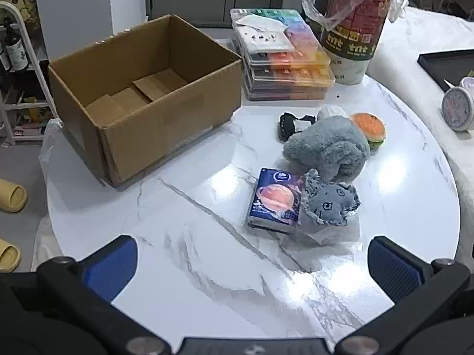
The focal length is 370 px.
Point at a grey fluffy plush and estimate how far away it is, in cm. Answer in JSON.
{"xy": [332, 146], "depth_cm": 39.8}
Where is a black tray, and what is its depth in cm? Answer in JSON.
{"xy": [450, 66], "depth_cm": 120.8}
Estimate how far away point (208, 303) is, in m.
0.331
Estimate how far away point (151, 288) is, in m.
0.333
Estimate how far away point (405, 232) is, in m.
0.415
